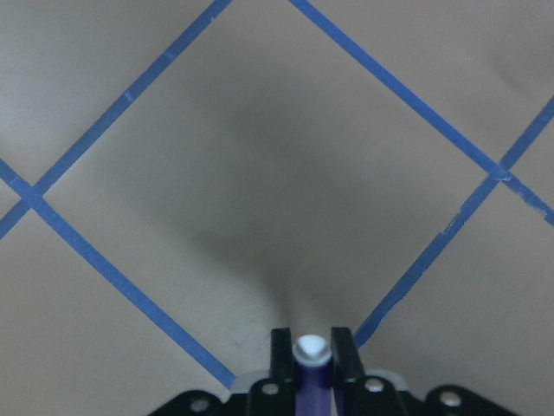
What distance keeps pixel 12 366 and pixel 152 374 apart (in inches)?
3.79

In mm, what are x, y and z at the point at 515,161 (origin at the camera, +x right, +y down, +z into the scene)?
(176, -36, 298)

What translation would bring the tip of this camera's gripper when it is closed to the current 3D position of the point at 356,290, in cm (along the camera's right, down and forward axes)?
(4.2, 0.0, 12.5)

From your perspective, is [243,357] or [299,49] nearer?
[243,357]

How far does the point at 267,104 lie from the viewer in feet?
0.973

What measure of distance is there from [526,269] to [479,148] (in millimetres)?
94

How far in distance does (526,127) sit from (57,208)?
0.349m

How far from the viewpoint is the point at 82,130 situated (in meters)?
0.291

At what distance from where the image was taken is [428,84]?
0.302 m

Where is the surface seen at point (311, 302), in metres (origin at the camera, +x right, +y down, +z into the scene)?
(0.023, 0.065, 0.284)

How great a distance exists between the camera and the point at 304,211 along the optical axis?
29.0 cm

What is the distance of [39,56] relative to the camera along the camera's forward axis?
11.62 inches

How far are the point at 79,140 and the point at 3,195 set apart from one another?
0.066m

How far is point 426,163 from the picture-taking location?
0.296 m

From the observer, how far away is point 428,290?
0.287 meters

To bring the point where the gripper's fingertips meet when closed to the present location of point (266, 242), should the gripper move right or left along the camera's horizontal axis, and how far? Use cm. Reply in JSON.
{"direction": "left", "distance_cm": 2.2}

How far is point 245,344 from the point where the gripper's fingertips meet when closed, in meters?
0.130

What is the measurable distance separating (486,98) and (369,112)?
90mm

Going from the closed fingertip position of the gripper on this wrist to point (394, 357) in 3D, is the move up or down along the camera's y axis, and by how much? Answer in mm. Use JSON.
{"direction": "down", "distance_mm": 46}

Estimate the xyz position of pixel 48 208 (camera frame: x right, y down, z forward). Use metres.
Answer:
(-0.164, -0.001, 0.285)

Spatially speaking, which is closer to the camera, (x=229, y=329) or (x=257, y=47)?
(x=229, y=329)

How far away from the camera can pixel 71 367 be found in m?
0.275

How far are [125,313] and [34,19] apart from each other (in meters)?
0.228

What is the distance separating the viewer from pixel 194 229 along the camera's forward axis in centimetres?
28.7
